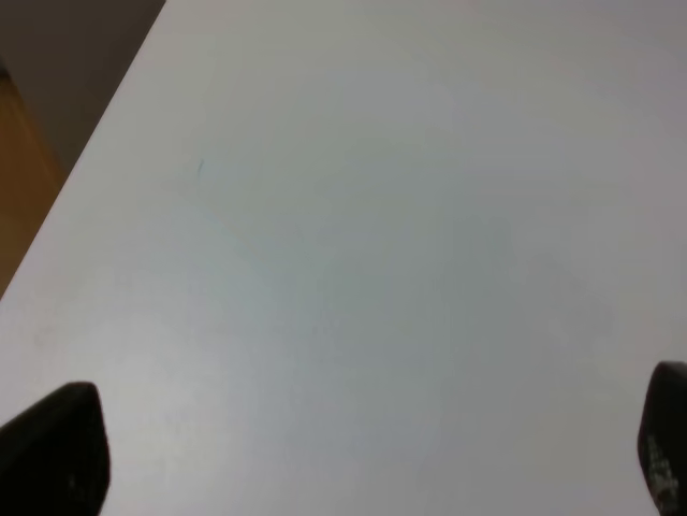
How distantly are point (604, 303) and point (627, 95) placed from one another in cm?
14.9

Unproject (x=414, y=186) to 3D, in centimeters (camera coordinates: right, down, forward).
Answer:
(4.1, -3.7, 36.2)

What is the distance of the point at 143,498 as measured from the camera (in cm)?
27.5

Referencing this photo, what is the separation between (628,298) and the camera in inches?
13.21

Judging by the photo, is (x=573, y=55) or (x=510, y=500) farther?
(x=573, y=55)

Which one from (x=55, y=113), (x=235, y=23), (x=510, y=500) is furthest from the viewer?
(x=55, y=113)

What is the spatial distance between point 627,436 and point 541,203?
128mm

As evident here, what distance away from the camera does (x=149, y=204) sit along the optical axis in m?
0.346

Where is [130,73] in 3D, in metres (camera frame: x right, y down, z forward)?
(-0.125, -0.107, 0.390)

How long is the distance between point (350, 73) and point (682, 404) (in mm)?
333

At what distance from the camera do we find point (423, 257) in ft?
1.115

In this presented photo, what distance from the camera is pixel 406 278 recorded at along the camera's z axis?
1.093 feet

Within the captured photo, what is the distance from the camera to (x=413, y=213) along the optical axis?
0.353 metres

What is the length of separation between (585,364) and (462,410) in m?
0.066

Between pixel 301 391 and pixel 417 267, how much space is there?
0.088 m

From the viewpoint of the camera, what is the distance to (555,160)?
1.237 feet

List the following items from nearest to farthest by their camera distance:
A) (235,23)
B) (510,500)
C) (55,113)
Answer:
(510,500), (235,23), (55,113)

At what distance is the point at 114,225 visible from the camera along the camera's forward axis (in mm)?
339

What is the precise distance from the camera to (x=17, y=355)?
0.302m

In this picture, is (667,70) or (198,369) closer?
(198,369)

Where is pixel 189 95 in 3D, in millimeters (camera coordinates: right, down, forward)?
(-89, -93, 385)

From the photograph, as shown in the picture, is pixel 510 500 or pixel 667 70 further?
pixel 667 70

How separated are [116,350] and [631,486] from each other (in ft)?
0.786
